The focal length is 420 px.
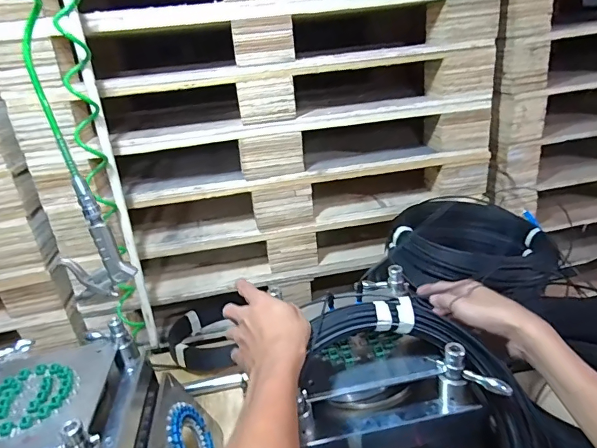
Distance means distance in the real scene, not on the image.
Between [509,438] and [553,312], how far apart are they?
0.398m

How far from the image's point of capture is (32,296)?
1.008m

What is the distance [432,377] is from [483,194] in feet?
2.444

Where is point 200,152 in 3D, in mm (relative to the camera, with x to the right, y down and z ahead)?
(-274, -199, 1178)

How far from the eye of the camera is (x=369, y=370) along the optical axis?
18.70 inches

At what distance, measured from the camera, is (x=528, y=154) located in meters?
1.068

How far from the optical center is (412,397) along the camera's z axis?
1.532 ft

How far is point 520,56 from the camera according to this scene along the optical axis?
93.3cm

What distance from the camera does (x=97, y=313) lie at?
104.2cm

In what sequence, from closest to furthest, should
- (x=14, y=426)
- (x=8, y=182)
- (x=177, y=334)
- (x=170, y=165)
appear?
(x=14, y=426) < (x=8, y=182) < (x=177, y=334) < (x=170, y=165)

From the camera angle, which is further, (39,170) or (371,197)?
(371,197)

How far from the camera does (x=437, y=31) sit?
92.9 cm

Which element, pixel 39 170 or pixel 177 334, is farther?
pixel 177 334

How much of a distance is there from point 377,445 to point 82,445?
0.361 m

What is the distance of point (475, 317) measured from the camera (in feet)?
1.530

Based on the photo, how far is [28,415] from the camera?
0.466 meters

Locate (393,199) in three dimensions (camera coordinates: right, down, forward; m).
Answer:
(0.245, -0.063, 1.081)

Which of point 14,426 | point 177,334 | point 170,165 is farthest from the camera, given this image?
point 170,165

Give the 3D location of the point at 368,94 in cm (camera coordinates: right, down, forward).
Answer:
(19.9, -37.1, 120.5)

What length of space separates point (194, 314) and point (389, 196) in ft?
1.920

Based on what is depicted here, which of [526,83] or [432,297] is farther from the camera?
[526,83]

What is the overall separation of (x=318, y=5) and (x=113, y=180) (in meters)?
0.537

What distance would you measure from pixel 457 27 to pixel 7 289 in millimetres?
1181
